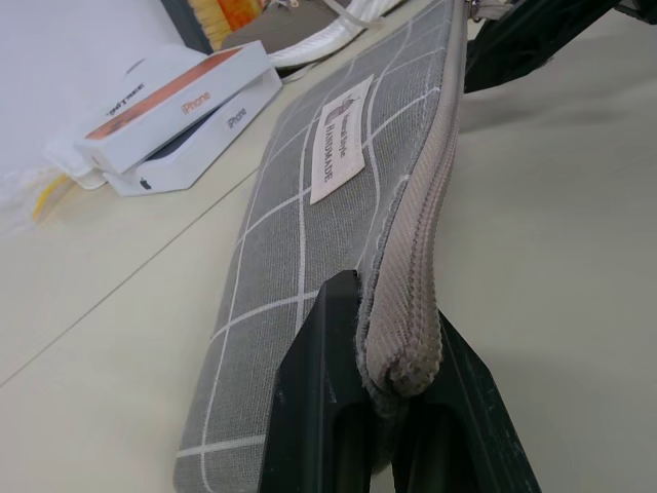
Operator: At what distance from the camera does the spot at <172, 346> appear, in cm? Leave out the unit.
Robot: 18
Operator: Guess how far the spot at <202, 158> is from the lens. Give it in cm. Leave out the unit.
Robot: 33
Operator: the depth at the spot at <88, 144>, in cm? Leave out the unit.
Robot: 33
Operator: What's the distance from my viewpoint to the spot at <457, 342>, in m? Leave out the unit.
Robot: 0.07
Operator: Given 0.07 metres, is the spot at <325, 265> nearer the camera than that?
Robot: No.
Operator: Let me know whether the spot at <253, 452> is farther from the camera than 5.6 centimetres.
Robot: Yes.
